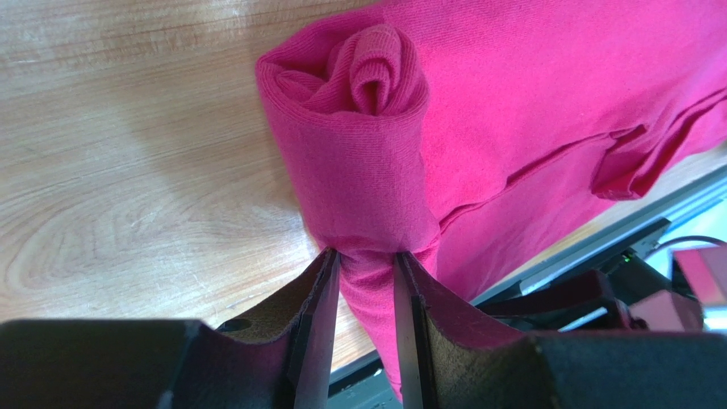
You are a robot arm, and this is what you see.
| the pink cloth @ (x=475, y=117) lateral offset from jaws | 2 inches right |
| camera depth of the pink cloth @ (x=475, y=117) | 6 inches |
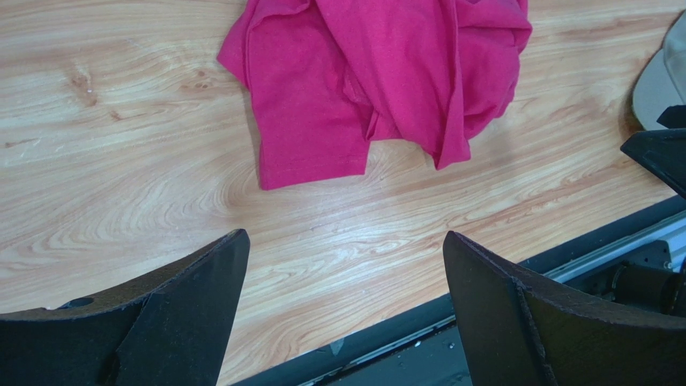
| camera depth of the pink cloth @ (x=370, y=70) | 12 inches |
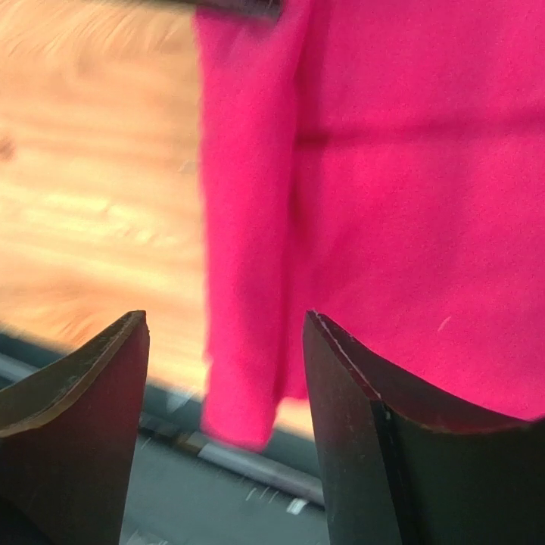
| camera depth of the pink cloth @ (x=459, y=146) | 7 inches |
